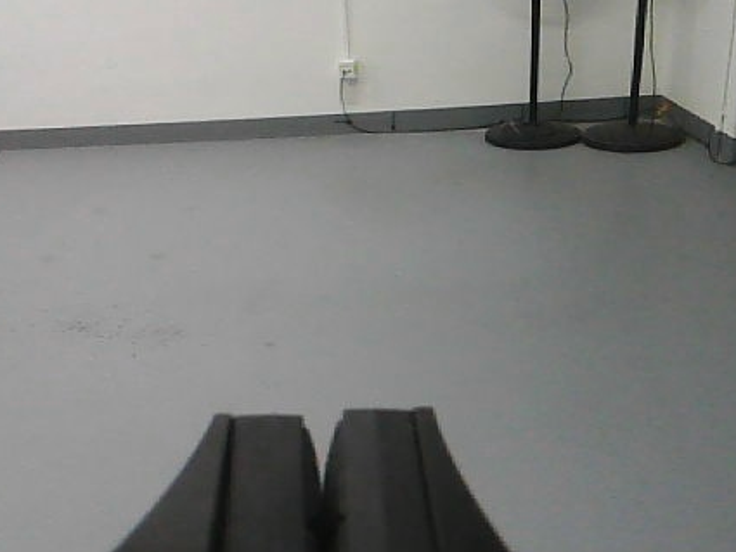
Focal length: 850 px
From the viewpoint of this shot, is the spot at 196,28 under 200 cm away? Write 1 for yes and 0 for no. 0
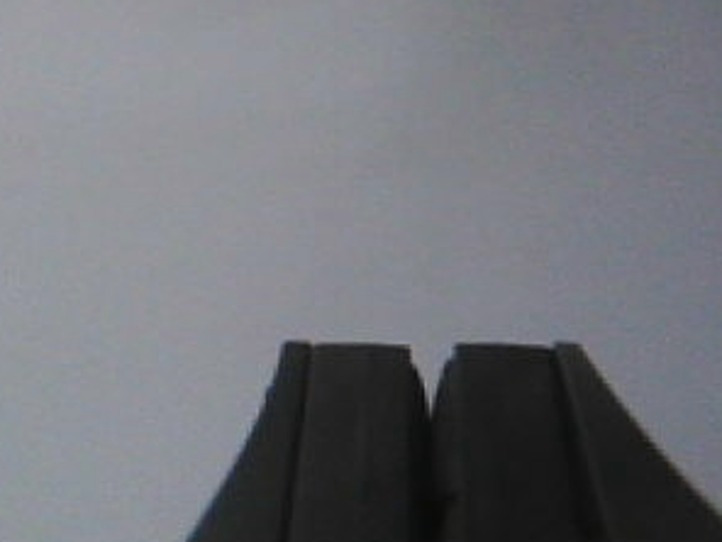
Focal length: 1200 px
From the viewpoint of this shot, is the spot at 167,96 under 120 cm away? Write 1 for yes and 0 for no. 0
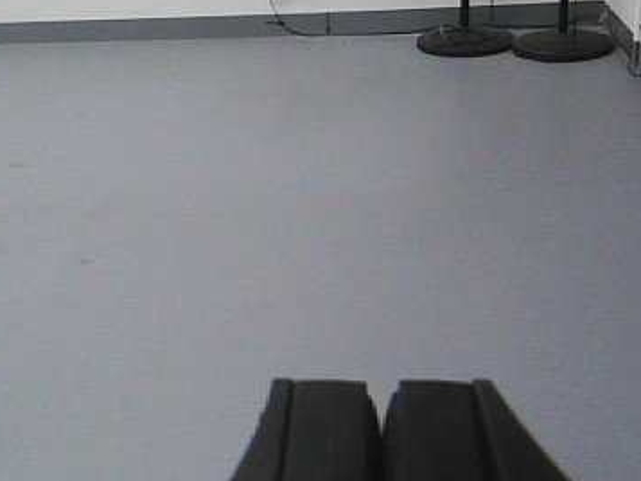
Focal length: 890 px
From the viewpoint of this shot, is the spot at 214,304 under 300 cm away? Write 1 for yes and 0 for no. 1
